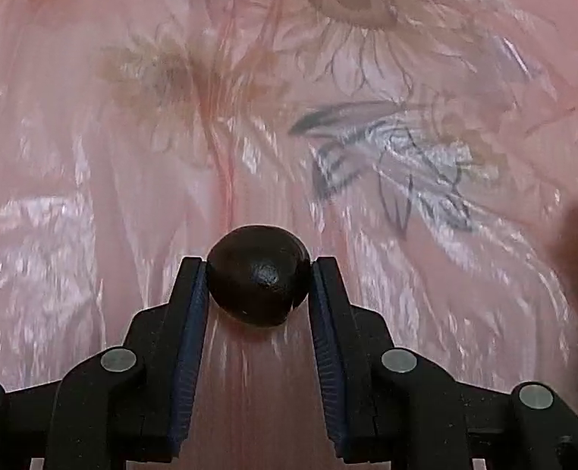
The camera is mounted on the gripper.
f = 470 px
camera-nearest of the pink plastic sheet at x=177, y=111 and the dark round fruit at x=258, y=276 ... the dark round fruit
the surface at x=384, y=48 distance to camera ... 20.2 centimetres
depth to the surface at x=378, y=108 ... 18.5 centimetres
